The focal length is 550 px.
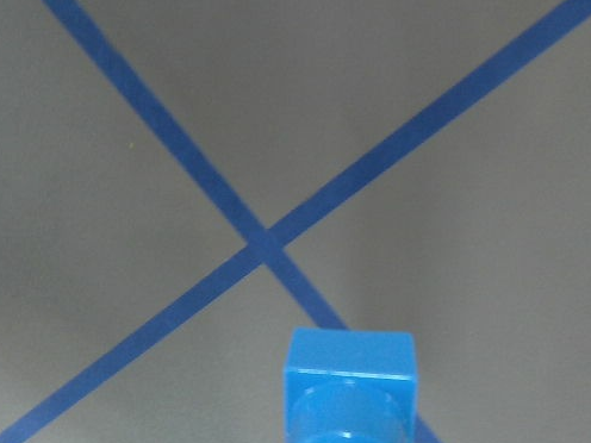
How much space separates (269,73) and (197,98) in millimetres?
29

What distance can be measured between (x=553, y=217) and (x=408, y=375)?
0.110 m

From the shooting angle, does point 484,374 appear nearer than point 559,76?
No

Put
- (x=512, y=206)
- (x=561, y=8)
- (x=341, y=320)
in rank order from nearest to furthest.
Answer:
(x=561, y=8)
(x=512, y=206)
(x=341, y=320)

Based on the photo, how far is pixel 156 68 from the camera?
208 millimetres

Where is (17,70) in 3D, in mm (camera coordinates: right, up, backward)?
(-106, 57, -212)

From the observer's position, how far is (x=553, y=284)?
0.222m

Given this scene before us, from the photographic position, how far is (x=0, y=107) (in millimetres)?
217

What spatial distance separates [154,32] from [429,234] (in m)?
0.130

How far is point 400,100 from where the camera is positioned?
0.205 metres

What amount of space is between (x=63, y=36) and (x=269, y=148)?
87mm

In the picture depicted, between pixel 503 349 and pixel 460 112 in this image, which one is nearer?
pixel 460 112

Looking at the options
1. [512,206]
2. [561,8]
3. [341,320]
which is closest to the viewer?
[561,8]

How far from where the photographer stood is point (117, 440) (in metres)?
0.260

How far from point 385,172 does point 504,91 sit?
5.2 centimetres

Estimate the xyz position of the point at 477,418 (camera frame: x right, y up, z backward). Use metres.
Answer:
(0.080, -0.087, -0.243)

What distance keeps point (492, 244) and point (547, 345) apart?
5.2cm

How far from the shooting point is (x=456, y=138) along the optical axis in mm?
208

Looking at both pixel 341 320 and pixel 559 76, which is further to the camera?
pixel 341 320

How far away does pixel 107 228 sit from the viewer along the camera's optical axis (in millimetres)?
229

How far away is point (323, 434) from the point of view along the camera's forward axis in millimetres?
132

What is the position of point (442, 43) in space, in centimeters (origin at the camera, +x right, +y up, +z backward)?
(5.3, 6.4, -19.8)

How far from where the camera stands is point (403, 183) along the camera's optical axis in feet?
0.704
